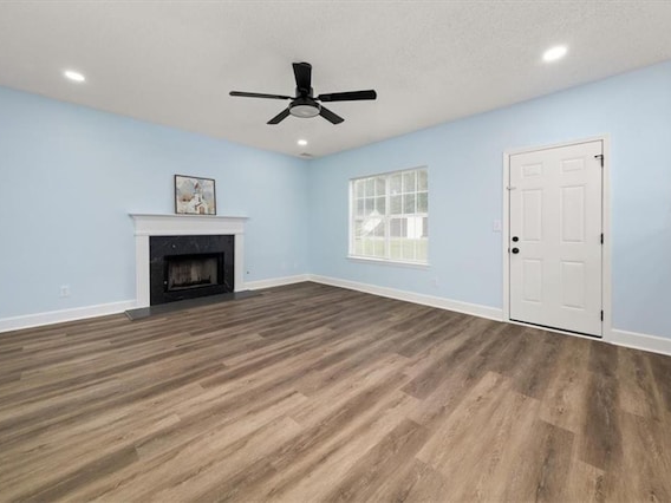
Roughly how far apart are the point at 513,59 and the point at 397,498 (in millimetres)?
3520

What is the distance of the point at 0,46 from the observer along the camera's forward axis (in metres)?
2.36

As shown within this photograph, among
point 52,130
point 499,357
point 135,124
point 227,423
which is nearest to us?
point 227,423

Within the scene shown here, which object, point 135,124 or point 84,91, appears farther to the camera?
point 135,124

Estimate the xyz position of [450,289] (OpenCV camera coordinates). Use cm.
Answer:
(170, 57, 431)

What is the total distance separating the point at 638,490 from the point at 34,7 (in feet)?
15.2

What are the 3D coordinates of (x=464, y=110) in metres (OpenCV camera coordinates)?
(1.70, -1.87, 3.85)

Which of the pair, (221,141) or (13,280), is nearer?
(13,280)

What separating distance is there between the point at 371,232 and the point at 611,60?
3632mm

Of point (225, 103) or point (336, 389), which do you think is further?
point (225, 103)

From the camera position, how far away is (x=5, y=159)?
3084 mm

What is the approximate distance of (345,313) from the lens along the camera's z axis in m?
4.06

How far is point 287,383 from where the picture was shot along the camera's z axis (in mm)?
2191

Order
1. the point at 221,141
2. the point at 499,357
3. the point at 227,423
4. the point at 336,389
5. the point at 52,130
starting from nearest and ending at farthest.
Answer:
the point at 227,423, the point at 336,389, the point at 499,357, the point at 52,130, the point at 221,141

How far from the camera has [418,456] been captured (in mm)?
1511

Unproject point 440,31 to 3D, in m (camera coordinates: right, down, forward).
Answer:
(0.84, -1.78, 2.33)

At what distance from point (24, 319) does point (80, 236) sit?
1.14 meters

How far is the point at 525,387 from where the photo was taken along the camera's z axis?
221 cm

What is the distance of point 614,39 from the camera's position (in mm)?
2486

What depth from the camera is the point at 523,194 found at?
11.9ft

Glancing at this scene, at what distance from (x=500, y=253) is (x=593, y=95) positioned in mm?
1912

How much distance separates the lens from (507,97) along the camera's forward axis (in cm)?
349

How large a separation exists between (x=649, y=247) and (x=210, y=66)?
4656mm
